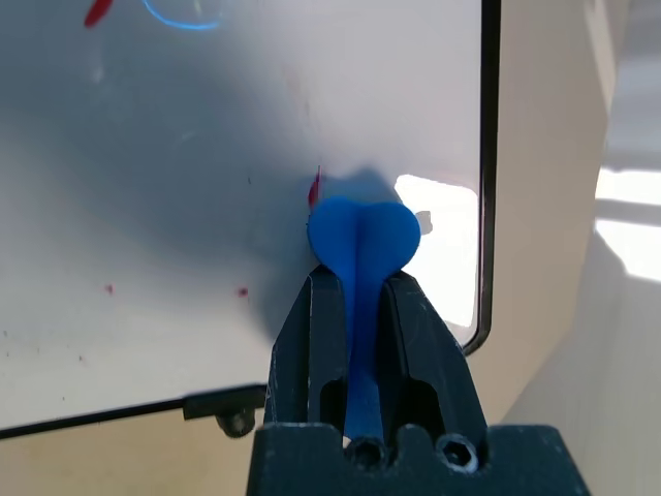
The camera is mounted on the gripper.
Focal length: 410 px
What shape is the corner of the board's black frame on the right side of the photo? The corner of the black frame is rounded.
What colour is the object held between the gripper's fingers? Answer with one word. Blue
Based on this photo, what's the distance between the point at (14, 250) and the point at (457, 447)? (in centimeters) 11.4 centimeters
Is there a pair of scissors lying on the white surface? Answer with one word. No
How far are the blue bone-shaped eraser at pixel (365, 243) and the point at (360, 384) from each other? (in centimeters) 3.8 centimeters
